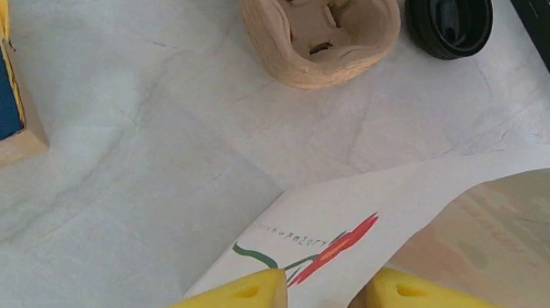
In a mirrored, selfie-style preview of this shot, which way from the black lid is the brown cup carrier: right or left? Right
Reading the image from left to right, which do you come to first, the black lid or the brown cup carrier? The brown cup carrier
